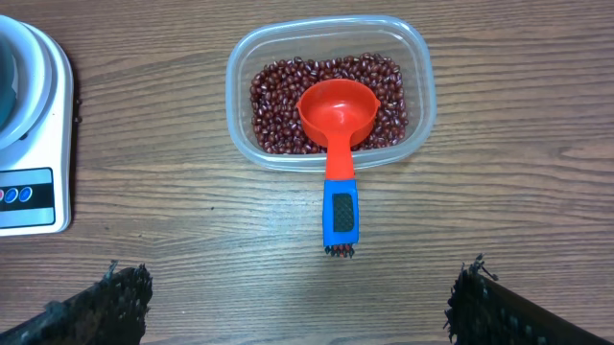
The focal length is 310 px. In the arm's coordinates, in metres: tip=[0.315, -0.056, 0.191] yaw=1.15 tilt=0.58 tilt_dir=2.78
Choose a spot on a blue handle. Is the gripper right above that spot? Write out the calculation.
Blue handle: at (340, 214)
Going straight down, the gripper lands at: (313, 239)
Offset right in the picture ≈ 0.018 m
Offset up in the picture ≈ 0.022 m
Picture right, in the arm's axes = (cos(yaw), sin(yaw)) = (cos(1.15), sin(1.15)) = (0.408, 0.913)
Picture up, in the arm's axes = (-sin(yaw), cos(yaw)) = (-0.913, 0.408)
Move = offset right · picture right + offset up · picture up = 0.018 · (0.408, 0.913) + 0.022 · (-0.913, 0.408) = (-0.013, 0.025) m
Goal = tip + move = (0.315, -0.056) + (-0.013, 0.025) = (0.302, -0.031) m
Distance to move = √((-0.013)² + 0.025²) = 0.028 m
Lined up (within 0.02 m)? 0.028 ≥ 0.02, so no
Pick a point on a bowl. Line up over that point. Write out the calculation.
Bowl: at (327, 37)
Going straight down, the gripper lands at: (313, 239)
Offset right in the picture ≈ 0.012 m
Offset up in the picture ≈ 0.166 m
Picture right, in the arm's axes = (cos(yaw), sin(yaw)) = (cos(1.15), sin(1.15)) = (0.408, 0.913)
Picture up, in the arm's axes = (-sin(yaw), cos(yaw)) = (-0.913, 0.408)
Move = offset right · picture right + offset up · picture up = 0.012 · (0.408, 0.913) + 0.166 · (-0.913, 0.408) = (-0.147, 0.079) m
Goal = tip + move = (0.315, -0.056) + (-0.147, 0.079) = (0.168, 0.023) m
Distance to move = √((-0.147)² + 0.079²) = 0.167 m
Lined up before moving (within 0.02 m)? 0.167 ≥ 0.02, so no
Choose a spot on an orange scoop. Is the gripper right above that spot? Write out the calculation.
Orange scoop: at (338, 104)
Going straight down, the gripper lands at: (313, 239)
Offset right in the picture ≈ 0.023 m
Offset up in the picture ≈ 0.122 m
Picture right, in the arm's axes = (cos(yaw), sin(yaw)) = (cos(1.15), sin(1.15)) = (0.408, 0.913)
Picture up, in the arm's axes = (-sin(yaw), cos(yaw)) = (-0.913, 0.408)
Move = offset right · picture right + offset up · picture up = 0.023 · (0.408, 0.913) + 0.122 · (-0.913, 0.408) = (-0.102, 0.071) m
Goal = tip + move = (0.315, -0.056) + (-0.102, 0.071) = (0.213, 0.015) m
Distance to move = √((-0.102)² + 0.071²) = 0.124 m
Lined up (within 0.02 m)? 0.124 ≥ 0.02, so no
